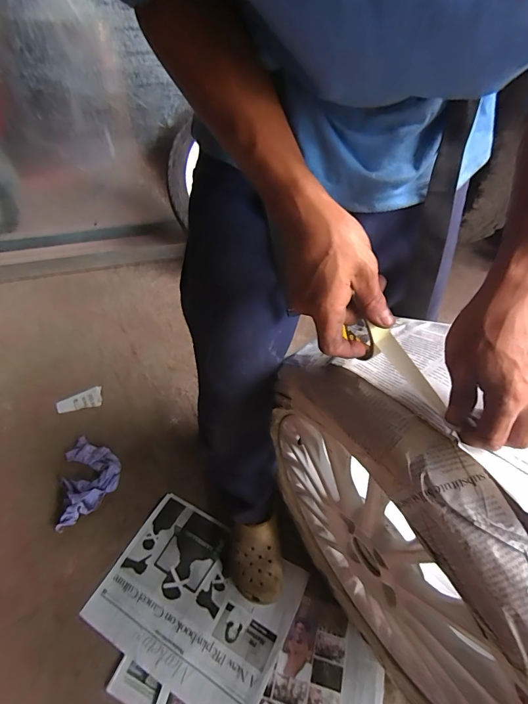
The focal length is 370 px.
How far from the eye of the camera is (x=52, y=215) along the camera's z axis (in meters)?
1.590

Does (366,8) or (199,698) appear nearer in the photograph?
(366,8)

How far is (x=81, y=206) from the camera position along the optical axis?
1609mm

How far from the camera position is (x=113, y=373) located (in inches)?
46.56

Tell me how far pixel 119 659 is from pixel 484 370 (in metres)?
0.827

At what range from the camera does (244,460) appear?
0.595m

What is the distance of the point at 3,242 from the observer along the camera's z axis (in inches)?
62.89

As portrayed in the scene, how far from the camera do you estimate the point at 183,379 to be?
1210 mm

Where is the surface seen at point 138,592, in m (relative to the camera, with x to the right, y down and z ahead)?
(-0.257, 0.490, 0.756)

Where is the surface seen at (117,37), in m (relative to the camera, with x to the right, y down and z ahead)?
(-0.516, -1.113, 1.309)

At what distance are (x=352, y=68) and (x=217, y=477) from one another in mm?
578

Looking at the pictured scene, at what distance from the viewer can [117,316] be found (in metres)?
1.385

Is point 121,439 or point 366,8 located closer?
point 366,8

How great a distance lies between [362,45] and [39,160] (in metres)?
1.712

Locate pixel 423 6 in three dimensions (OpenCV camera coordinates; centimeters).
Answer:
(7.7, -16.8, 18.0)

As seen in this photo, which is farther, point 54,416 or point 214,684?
point 54,416

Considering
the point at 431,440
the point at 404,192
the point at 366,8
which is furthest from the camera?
the point at 404,192

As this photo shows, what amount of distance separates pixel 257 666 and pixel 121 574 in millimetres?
327

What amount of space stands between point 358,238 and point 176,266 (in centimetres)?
147.8

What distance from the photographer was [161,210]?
5.542ft

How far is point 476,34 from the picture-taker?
0.192 meters

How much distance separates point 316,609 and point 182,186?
4.437 ft

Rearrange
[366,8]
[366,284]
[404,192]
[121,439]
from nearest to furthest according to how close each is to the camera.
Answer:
1. [366,8]
2. [366,284]
3. [404,192]
4. [121,439]
